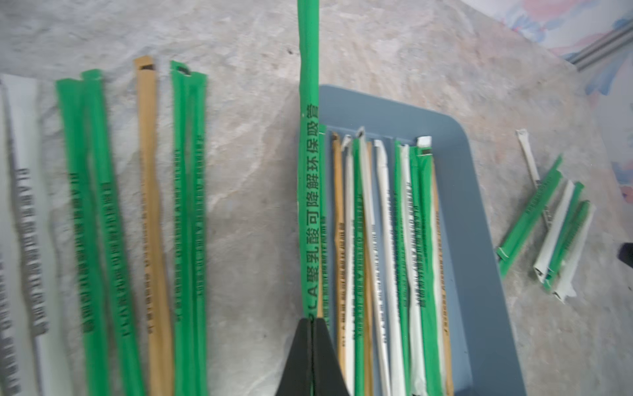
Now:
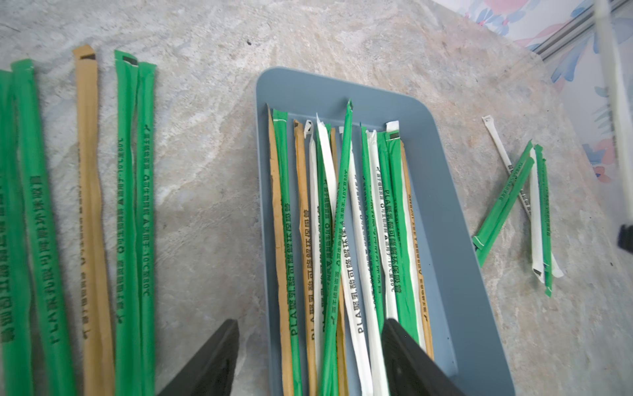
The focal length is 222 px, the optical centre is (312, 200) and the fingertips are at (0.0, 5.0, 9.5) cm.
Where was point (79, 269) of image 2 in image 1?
[143, 270]
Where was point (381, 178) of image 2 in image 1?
[411, 194]
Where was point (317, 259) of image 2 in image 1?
[350, 270]
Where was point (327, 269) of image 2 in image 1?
[359, 281]
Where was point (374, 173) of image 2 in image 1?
[404, 188]
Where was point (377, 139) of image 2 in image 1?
[409, 153]
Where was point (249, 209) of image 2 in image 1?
[288, 218]
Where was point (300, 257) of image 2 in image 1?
[335, 268]
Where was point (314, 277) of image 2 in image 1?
[347, 288]
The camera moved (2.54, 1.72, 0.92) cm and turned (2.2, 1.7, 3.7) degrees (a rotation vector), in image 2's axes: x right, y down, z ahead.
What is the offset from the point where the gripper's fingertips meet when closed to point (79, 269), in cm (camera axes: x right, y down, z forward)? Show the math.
Same point in image 1: (143, 270)
Lens distortion: small
Without the rotation = (143, 270) rotated by (-2.2, -1.7, -3.7) degrees = (135, 293)
Parallax in x = 135 - 79 = 56 px
Pixels from centre = 135 - 312 = -177 px
Depth = (focal length * move right - pixels from centre * move ahead) / parallax = (222 * 2.54 - (-177) * 0.92) / 56 = (563.88 - (-162.84)) / 56 = 726.72 / 56 = 13.0 cm
Right of the camera: about -13.7 cm
Down from the camera: about 3.8 cm
Offset = (right, down, depth) - fingertips = (-13.7, 3.8, 13.0) - (0.0, 5.0, 9.5) = (-13.7, -1.2, 3.5) cm
Is that point where the fingertips would close? no
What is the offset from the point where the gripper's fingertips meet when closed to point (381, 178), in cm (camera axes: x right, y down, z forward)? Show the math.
Same point in image 1: (411, 194)
Lens distortion: small
Without the rotation = (411, 194) rotated by (-2.2, -1.7, -3.7) degrees = (403, 196)
Parallax in x = 403 - 381 = 22 px
Pixels from centre = 403 - 312 = 91 px
Depth = (focal length * move right - pixels from centre * move ahead) / parallax = (222 * 2.54 - 91 * 0.92) / 22 = (563.88 - 83.72) / 22 = 480.16 / 22 = 21.8 cm
Right of the camera: about 6.8 cm
Down from the camera: about -2.0 cm
Offset = (right, down, depth) - fingertips = (6.8, -2.0, 21.8) - (0.0, 5.0, 9.5) = (6.8, -7.0, 12.3) cm
Is that point where the fingertips would close? no
